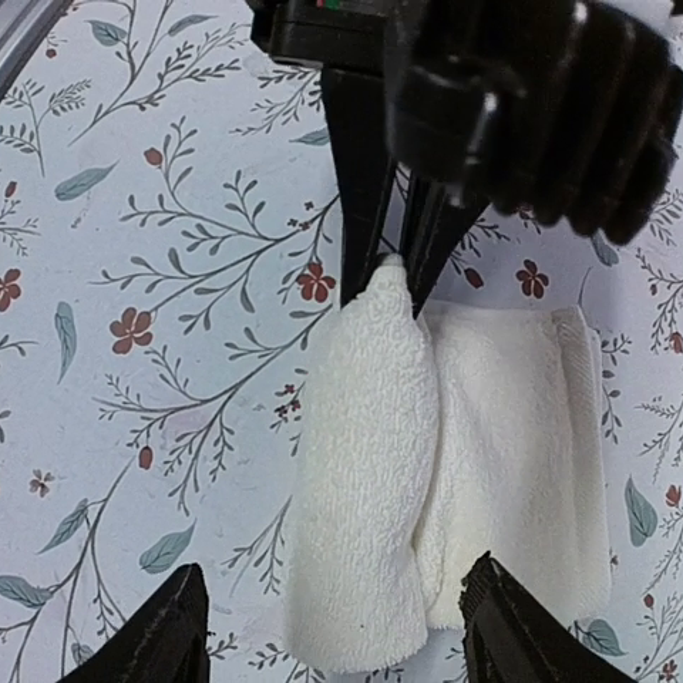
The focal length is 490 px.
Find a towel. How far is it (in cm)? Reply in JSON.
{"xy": [372, 420], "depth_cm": 13.9}
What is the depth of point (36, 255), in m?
0.18
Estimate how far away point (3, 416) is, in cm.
16.0
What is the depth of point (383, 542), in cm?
13.1
